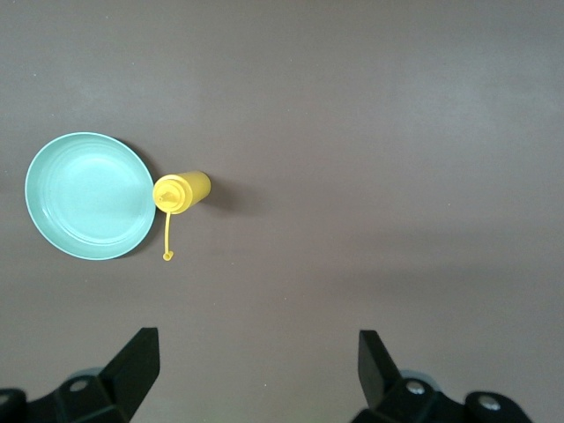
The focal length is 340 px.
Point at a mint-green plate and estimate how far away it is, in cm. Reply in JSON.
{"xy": [89, 187], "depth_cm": 53.6}
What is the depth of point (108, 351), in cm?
59.6
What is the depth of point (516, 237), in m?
0.570
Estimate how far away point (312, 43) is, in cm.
50.8
